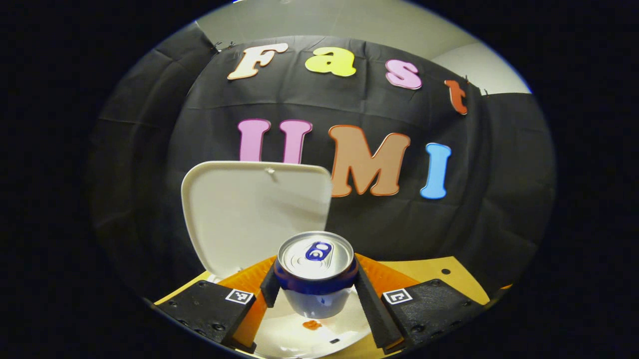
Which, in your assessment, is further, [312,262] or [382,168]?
[382,168]

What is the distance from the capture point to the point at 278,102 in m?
0.543

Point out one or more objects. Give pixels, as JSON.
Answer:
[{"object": "white garbage bin", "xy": [299, 333]}]

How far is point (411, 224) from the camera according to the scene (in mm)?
617

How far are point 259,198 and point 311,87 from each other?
0.584 m

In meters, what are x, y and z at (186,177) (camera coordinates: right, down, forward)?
(-0.118, -0.003, 0.104)

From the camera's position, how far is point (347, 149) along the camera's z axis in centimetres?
56.7

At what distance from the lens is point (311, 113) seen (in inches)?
21.62

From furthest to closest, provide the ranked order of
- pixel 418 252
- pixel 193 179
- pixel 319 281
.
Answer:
1. pixel 418 252
2. pixel 193 179
3. pixel 319 281

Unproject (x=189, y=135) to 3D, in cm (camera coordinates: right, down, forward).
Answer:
(-63.7, -25.7, 55.1)

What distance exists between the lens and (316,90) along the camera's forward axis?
1.756 feet

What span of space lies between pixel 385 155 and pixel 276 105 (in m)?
0.485

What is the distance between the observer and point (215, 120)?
55.3cm

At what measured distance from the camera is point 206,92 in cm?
52.3

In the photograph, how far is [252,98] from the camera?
0.540 metres

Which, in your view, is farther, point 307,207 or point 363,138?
point 363,138

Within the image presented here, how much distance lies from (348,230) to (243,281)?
59.5 centimetres

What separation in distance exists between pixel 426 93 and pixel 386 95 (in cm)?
23.6
